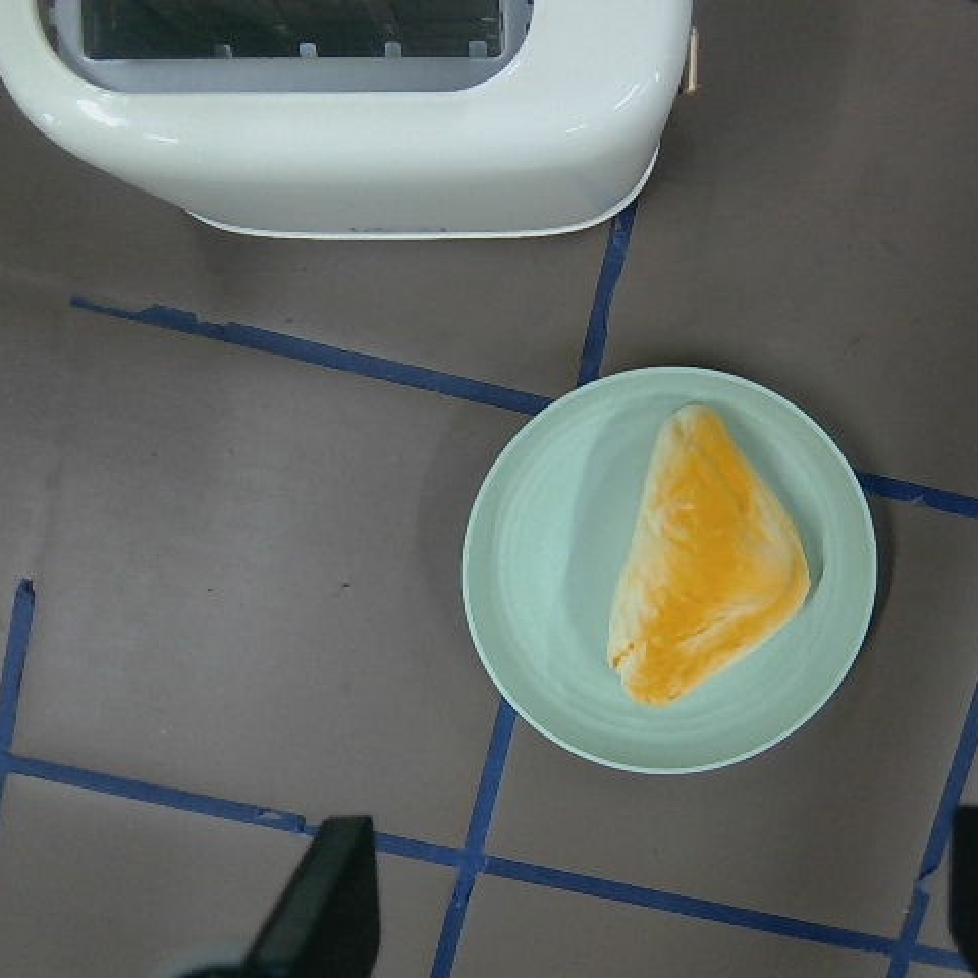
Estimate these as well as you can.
The approach-axis offset between the TCP and the pale green plate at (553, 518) is 0.305 m.
The planar move that aligns the end effector with the pale green plate is 0.029 m left and 0.010 m up.
